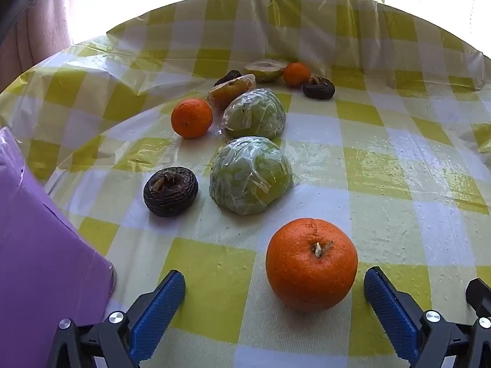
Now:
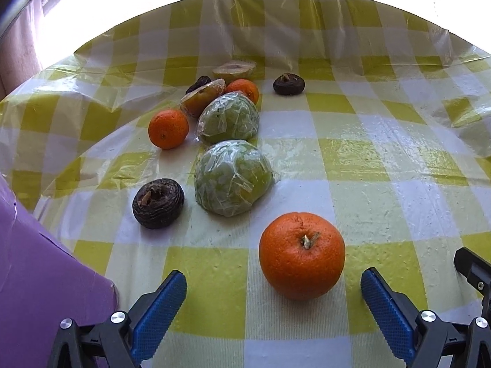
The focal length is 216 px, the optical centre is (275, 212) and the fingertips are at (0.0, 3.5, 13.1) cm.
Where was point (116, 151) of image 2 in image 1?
[137, 134]
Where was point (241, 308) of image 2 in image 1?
[239, 312]
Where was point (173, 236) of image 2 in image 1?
[181, 227]
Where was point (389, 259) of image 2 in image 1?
[400, 282]
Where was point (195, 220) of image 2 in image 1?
[205, 213]
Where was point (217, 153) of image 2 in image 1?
[237, 148]
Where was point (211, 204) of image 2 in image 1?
[224, 200]
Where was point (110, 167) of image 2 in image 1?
[128, 149]
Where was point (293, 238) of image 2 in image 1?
[304, 244]
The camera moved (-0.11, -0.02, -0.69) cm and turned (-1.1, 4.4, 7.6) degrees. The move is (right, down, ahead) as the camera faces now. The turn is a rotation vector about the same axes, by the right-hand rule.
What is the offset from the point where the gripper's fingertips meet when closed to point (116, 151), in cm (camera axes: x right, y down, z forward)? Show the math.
Match in image 1: (137, 134)
Lens distortion: too large to triangulate
Depth by eye ≈ 18.3 cm
Right of the camera ≈ -17.5 cm
Down from the camera ≈ -6.7 cm
Offset = (right, down, depth) − fingertips = (-17.5, -6.7, 18.3) − (0.0, 3.5, 13.1) = (-17.5, -10.2, 5.2) cm
If I closed now, would that point be between the fingertips? no
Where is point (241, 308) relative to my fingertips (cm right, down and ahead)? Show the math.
Match in image 1: (239, 312)
Lens distortion: small
Without the rotation = (239, 312) rotated by (1.1, -4.4, -7.6) degrees = (236, 313)
Parallax in x = 236 − 241 = -5 px, too small to triangulate
Depth by eye ≈ 11.3 cm
Right of the camera ≈ -1.9 cm
Down from the camera ≈ 5.5 cm
Offset = (right, down, depth) − fingertips = (-1.9, 5.5, 11.3) − (0.0, 3.5, 13.1) = (-1.9, 2.0, -1.8) cm
If I closed now, would that point be between the fingertips? maybe
